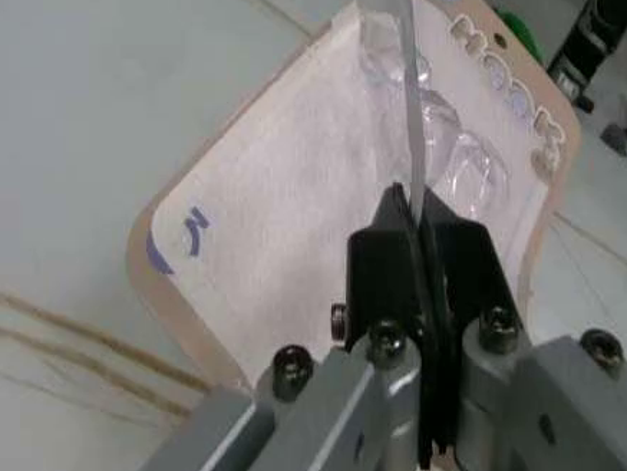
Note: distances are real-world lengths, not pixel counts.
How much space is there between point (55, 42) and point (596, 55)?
75.2 cm

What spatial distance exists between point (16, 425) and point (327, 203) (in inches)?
4.58

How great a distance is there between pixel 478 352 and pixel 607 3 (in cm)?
77.8

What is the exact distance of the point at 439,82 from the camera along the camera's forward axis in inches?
6.87

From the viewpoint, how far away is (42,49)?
0.910 feet

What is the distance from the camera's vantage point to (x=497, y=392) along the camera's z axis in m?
0.085

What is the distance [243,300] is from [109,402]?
68mm

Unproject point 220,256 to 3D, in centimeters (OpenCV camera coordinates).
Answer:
(-2.8, 0.5, 14.7)

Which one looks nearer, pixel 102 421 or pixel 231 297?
pixel 231 297

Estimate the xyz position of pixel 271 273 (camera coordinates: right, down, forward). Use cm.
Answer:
(-1.3, 0.9, 15.3)

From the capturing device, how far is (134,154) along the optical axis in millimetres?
256

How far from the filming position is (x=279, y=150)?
0.529 feet

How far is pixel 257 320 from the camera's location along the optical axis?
0.148 m

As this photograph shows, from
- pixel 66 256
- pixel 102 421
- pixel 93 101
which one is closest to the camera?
pixel 102 421

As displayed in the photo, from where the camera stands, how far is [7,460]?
0.517 ft

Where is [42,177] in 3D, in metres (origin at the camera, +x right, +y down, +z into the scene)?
(-0.124, -0.020, 0.226)

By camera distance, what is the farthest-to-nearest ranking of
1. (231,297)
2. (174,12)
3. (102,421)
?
(174,12)
(102,421)
(231,297)

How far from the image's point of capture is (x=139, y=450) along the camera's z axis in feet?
0.565

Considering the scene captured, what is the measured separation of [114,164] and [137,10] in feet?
0.437

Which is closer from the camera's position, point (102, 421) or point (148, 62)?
point (102, 421)

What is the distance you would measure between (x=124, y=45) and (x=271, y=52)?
0.374 ft

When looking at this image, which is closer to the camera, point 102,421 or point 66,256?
point 102,421

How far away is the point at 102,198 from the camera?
0.231 meters
